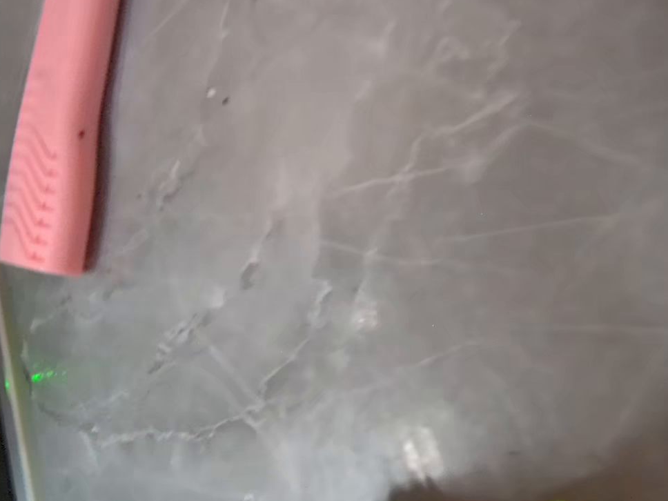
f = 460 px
How far back from the lens is the point at <326, 11>, in cm? Answer in a sentence.
Looking through the camera, the point at <326, 11> is about 12.5 centimetres away.

From where this photo was taken, how far away is the point at <168, 448>, in cm? Answer in a sentence.
In this image, the depth of the point at <168, 448> is roughly 13.5 centimetres.

From where this photo was taken, how far away is the point at <361, 206>, in cm? Answer in a sentence.
From the lens, the point at <361, 206> is about 11.2 centimetres away.

Need to know the nearer one: the point at <61, 368> or the point at <455, 90>. Answer in a sentence.
The point at <61, 368> and the point at <455, 90> differ in depth, and the closer of them is the point at <455, 90>.

Tell me the distance between the camera and the point at <370, 299>. Report lengths in cm. Answer in a sentence.
The point at <370, 299> is at a depth of 10.7 centimetres.

If you measured straight from the point at <63, 399> to the point at <168, 448> with a ruler, what would you get, in cm? Reply in plain English.
Straight-line distance, the point at <63, 399> to the point at <168, 448>: 5.2 centimetres.

Would the point at <63, 399> be more than 10 centimetres from the camera in this shot?
Yes

Distance, the point at <455, 90> to the point at <61, 368>, in cm? Answer in a sentence.
The vector from the point at <455, 90> to the point at <61, 368> has a length of 15.2 centimetres.

